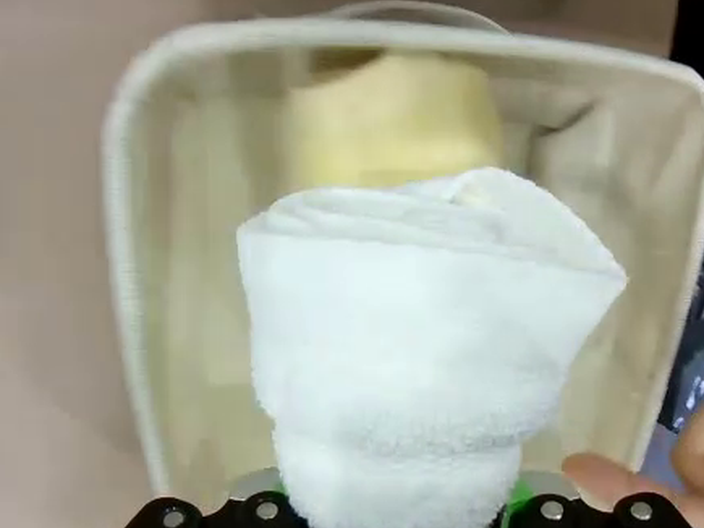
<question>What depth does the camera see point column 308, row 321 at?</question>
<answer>0.102 m</answer>
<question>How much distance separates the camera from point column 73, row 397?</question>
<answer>0.300 m</answer>
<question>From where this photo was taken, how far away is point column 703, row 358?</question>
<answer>1.143 m</answer>
